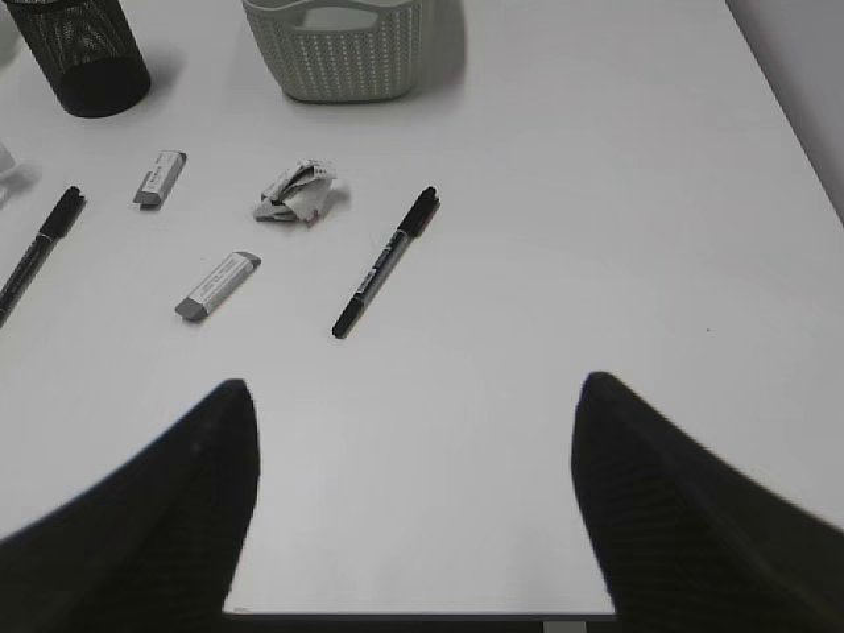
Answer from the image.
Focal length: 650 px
Prompt: In a left-right flipped copy of this image, is the gripper to the right or left of the eraser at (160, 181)?
Response: left

Prompt: If grasping right here misses the eraser, should the retry be further to the left or right in the camera view?
Response: left

